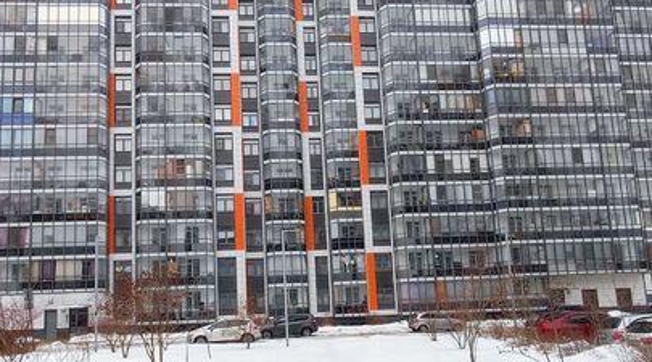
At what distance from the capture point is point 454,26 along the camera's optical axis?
78773mm

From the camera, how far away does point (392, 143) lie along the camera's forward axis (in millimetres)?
75468

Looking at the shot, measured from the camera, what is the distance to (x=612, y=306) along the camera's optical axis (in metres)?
75.5

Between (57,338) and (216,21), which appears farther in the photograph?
(216,21)

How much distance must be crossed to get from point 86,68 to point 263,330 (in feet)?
120

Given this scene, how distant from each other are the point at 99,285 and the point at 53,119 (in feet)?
58.1

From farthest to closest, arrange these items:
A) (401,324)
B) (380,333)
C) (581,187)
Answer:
(581,187)
(401,324)
(380,333)

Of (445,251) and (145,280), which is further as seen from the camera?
(445,251)

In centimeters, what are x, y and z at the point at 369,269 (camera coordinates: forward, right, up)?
(7389, 442, -915)

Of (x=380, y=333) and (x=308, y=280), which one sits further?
(x=308, y=280)

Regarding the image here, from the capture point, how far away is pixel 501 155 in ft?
245

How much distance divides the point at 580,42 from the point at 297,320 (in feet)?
154

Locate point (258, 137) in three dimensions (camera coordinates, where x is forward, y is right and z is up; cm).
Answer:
(7743, -754, 483)

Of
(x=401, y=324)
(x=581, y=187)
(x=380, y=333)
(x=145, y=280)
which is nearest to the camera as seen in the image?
(x=145, y=280)

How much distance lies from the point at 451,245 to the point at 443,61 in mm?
20054

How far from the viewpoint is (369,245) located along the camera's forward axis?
74.5 meters

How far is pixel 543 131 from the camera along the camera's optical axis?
76.4 meters

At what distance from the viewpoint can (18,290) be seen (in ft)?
216

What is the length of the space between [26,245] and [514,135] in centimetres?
5115

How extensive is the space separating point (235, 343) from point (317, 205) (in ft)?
102

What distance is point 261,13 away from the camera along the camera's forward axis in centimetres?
7863

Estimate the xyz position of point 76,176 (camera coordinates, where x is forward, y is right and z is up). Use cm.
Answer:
(6951, -2537, 45)

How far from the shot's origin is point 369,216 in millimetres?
75389
